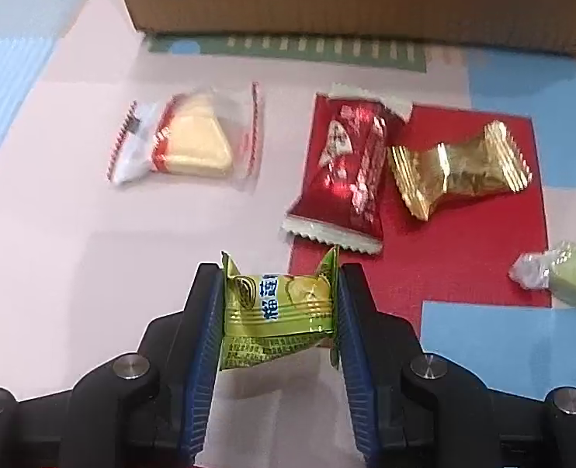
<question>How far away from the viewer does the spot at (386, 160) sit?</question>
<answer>around 6.7 inches</answer>
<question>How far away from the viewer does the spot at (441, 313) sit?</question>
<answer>around 6.2 inches</answer>
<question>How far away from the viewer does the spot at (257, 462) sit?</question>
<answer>around 5.6 inches</answer>
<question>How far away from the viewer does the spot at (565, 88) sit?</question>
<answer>around 7.6 inches</answer>
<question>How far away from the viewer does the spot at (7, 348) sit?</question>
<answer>around 6.2 inches</answer>
